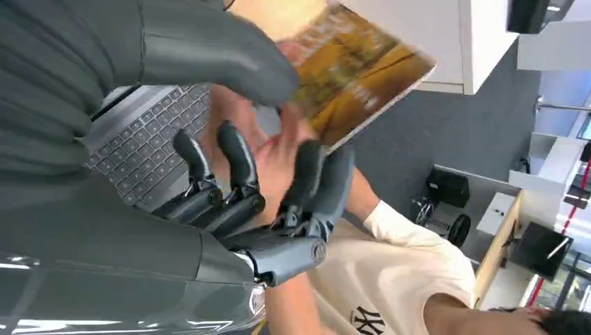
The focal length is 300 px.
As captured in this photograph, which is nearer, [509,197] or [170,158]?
[170,158]

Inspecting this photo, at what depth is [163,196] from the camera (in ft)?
1.537

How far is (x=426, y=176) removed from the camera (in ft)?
9.844

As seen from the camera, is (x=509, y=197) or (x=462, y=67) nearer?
(x=462, y=67)

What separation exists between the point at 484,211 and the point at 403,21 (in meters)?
3.041

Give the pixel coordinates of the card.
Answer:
[355, 69]

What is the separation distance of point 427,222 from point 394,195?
884mm

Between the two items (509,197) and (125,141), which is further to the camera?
(509,197)

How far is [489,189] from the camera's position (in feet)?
9.697

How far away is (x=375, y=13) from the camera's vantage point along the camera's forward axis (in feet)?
1.718

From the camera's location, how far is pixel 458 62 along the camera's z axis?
0.478 meters

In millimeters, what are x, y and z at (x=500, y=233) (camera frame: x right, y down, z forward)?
(1859, 576, 2714)

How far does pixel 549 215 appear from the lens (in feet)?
9.363

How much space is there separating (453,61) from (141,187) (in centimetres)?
52.2

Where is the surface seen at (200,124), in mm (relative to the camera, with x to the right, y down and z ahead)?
(-149, -71, 468)

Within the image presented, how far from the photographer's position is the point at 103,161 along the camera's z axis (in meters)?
0.393

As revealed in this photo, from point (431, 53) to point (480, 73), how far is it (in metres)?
0.086

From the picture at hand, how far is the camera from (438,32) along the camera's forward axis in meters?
0.467
